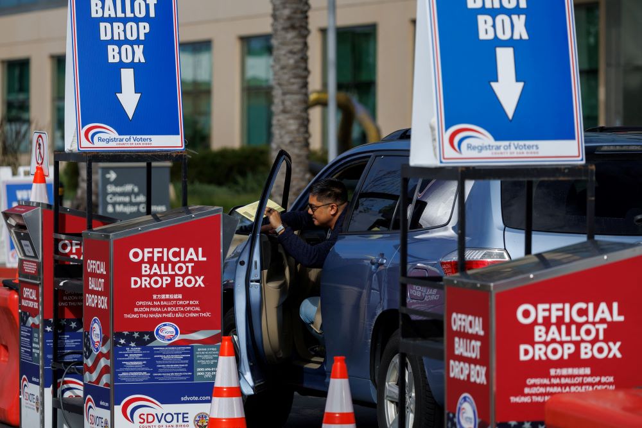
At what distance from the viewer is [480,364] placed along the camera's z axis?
796cm

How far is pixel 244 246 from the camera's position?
13.8 meters

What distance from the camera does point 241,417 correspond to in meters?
11.4

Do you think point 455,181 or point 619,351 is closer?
point 619,351

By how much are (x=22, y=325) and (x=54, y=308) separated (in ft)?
3.13

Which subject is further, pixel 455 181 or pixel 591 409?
pixel 455 181

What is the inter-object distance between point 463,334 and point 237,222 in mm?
4277

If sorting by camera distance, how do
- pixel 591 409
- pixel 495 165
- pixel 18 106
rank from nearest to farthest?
1. pixel 591 409
2. pixel 495 165
3. pixel 18 106

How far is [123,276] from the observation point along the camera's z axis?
11698 millimetres

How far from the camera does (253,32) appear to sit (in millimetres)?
61994

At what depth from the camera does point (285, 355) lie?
1368 centimetres

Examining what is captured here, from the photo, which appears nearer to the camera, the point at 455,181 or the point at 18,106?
the point at 455,181

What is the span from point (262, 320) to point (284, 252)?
0.72 meters

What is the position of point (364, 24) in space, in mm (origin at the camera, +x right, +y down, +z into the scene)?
(1219, -5251, 56579)

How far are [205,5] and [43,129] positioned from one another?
31.1ft

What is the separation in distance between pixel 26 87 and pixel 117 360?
67.5 meters

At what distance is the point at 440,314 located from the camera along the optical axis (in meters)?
8.78

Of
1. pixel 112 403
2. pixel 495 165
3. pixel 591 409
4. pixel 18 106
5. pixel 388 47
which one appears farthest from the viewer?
pixel 18 106

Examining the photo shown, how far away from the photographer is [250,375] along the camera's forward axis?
1309 centimetres

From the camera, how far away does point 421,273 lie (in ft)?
36.8

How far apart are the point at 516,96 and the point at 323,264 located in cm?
433

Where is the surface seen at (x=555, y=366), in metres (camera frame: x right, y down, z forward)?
(0.93, 0.60, 8.05)

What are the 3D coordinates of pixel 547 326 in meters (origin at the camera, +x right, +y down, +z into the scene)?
(0.89, 0.44, 8.02)
